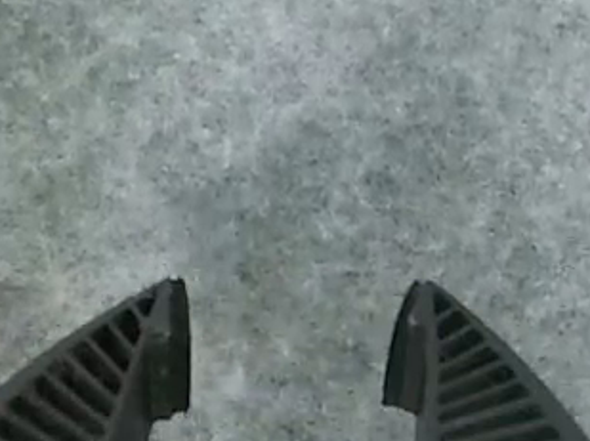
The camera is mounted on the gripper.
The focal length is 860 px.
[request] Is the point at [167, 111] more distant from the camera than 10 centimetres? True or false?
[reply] true
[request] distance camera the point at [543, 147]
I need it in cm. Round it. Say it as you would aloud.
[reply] eighteen centimetres
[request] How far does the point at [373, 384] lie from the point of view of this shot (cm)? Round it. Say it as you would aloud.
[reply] seventeen centimetres
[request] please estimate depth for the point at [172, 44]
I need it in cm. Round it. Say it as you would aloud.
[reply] eighteen centimetres
